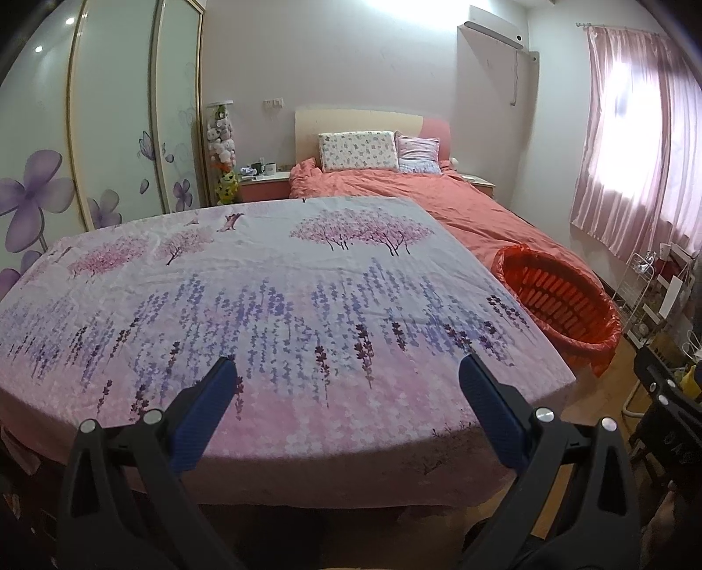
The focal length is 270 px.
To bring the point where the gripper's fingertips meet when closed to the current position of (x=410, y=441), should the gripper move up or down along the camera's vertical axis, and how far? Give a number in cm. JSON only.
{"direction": "down", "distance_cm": 8.1}

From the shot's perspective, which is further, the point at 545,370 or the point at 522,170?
the point at 522,170

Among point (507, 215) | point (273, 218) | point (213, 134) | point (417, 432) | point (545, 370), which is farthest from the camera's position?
point (213, 134)

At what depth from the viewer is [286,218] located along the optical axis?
516 millimetres

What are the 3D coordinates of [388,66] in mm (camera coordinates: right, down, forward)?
(350, -2023, 1854)

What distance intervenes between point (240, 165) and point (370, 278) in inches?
93.25

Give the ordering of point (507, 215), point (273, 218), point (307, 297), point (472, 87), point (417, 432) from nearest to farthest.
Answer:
point (417, 432), point (307, 297), point (273, 218), point (507, 215), point (472, 87)

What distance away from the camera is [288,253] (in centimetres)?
39.8

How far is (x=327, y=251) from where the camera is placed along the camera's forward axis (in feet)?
1.33

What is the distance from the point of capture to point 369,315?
291mm

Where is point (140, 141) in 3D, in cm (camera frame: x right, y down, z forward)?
(-122.3, -84.7, 104.3)

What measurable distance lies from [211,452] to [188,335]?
0.14 meters

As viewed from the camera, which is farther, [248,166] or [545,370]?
[248,166]

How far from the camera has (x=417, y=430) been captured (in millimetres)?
181

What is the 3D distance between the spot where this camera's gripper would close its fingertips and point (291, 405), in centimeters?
10.1

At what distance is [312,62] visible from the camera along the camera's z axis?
5.711 feet

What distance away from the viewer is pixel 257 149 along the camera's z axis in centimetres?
212.5

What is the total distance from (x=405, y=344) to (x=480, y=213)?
4.781ft

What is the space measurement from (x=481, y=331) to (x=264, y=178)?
214.9cm

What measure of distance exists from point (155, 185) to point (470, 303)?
1831 millimetres

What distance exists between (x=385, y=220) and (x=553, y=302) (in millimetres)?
415

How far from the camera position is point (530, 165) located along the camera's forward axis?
2.42m

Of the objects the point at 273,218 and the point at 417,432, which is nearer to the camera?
the point at 417,432

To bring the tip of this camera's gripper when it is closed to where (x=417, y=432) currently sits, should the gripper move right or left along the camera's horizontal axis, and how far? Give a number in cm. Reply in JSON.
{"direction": "right", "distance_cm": 5.2}

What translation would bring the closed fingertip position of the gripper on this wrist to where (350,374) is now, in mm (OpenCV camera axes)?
(1, 42, 95)

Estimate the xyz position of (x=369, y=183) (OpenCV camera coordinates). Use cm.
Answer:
(13.8, -72.2, 179.9)

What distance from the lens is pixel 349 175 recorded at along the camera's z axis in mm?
1936
